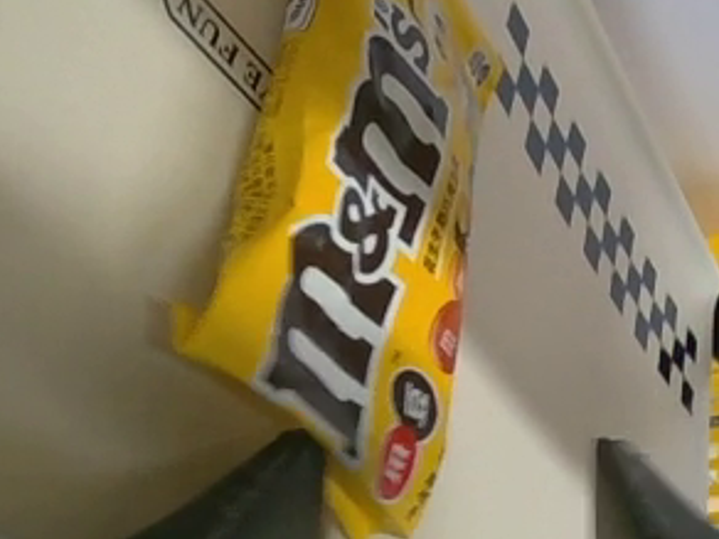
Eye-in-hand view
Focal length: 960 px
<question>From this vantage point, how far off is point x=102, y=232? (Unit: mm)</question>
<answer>About 139 mm from the camera.</answer>
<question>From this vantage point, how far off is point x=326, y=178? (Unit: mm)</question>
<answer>About 155 mm from the camera.</answer>
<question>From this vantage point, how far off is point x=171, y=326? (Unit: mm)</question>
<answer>About 146 mm from the camera.</answer>
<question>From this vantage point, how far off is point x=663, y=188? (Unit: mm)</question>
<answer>About 369 mm from the camera.</answer>
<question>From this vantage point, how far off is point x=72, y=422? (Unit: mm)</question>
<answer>About 130 mm from the camera.</answer>
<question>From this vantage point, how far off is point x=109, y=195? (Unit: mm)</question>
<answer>About 142 mm from the camera.</answer>
